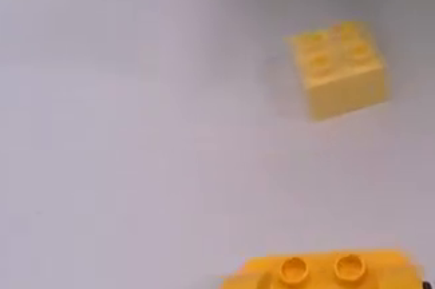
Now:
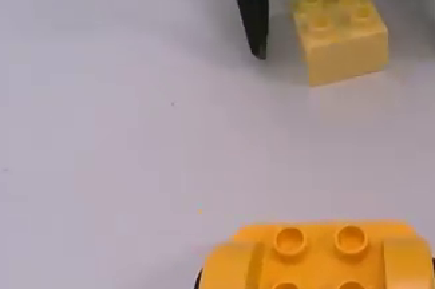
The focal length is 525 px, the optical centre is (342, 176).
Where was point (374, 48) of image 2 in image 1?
[372, 83]
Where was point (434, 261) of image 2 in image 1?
[424, 285]
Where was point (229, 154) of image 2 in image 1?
[239, 188]
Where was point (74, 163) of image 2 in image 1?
[98, 202]
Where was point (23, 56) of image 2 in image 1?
[50, 104]
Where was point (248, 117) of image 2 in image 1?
[256, 152]
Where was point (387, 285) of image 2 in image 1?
out of view
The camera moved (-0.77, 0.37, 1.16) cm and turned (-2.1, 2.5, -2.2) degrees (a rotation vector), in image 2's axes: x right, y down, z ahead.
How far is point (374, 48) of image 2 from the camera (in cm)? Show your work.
Same point in image 1: (372, 83)
Lens distortion: small
Without the rotation = (372, 83) rotated by (2.1, -2.5, 2.2) degrees = (353, 64)
Shift in x = 353 - 374 = -21 px
Pixels from centre = 353 - 342 = 11 px
Depth = (focal length * move right - pixels from centre * move ahead) / shift = (525 * (-0.77) - 11 * 1.16) / (-21) = (-404.25 - 12.76) / (-21) = -417.01 / (-21) = 19.9 cm
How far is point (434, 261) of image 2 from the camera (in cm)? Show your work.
Same point in image 1: (424, 285)
Lens distortion: small
Without the rotation = (424, 285) rotated by (2.1, -2.5, 2.2) degrees = (396, 267)
Shift in x = 396 - 434 = -38 px
Pixels from centre = 396 - 342 = 54 px
Depth = (focal length * move right - pixels from centre * move ahead) / shift = (525 * (-0.77) - 54 * 1.16) / (-38) = (-404.25 - 62.64) / (-38) = -466.89 / (-38) = 12.3 cm
